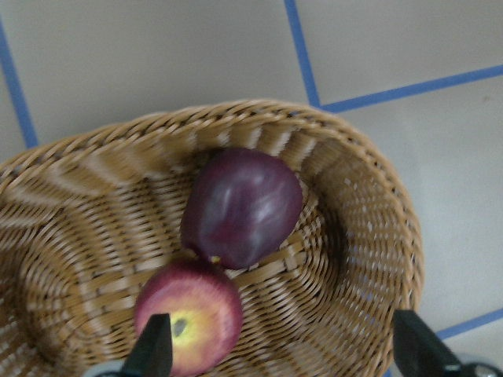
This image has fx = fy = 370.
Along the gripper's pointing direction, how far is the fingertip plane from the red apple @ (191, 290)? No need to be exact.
0.08 metres
